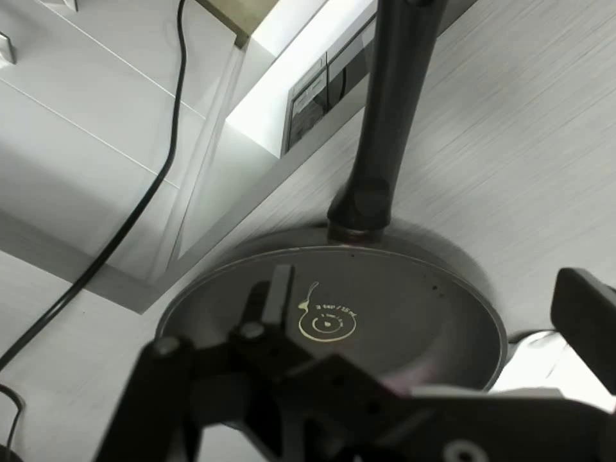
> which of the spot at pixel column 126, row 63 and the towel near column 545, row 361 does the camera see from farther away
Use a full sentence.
Comparing the spot at pixel column 126, row 63 with the towel near column 545, row 361, the object at greater depth is the spot at pixel column 126, row 63.
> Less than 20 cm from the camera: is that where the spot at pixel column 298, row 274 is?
No
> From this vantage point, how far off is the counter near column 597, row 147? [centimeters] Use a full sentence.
The range from the camera to the counter near column 597, row 147 is 32.5 cm.
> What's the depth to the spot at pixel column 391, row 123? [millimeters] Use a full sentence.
Looking through the camera, the spot at pixel column 391, row 123 is about 231 mm away.
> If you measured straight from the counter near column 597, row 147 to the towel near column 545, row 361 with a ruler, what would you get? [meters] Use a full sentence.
Measured point to point, the counter near column 597, row 147 and the towel near column 545, row 361 are 0.216 m apart.
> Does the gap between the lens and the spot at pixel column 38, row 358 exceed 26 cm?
Yes
